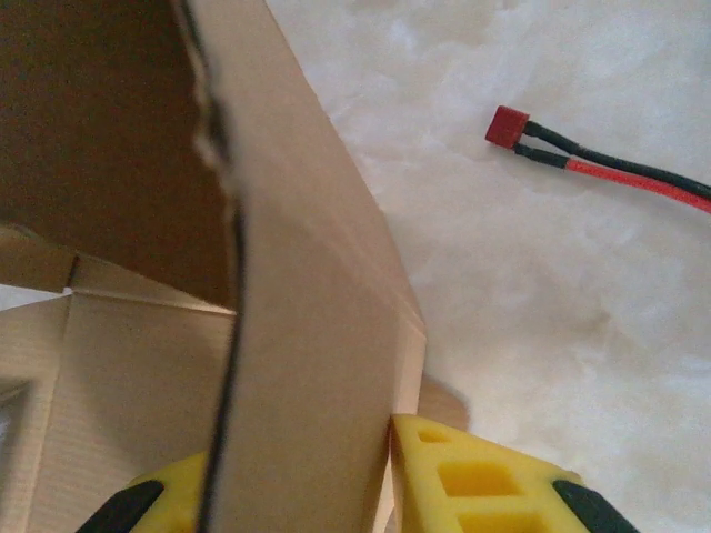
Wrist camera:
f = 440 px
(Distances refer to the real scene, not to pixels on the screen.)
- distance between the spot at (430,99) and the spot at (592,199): 3 inches.
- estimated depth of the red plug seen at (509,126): 6 inches.
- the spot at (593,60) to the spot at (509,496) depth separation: 4 inches.
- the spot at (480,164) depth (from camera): 7 inches.
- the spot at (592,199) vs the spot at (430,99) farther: The spot at (430,99).
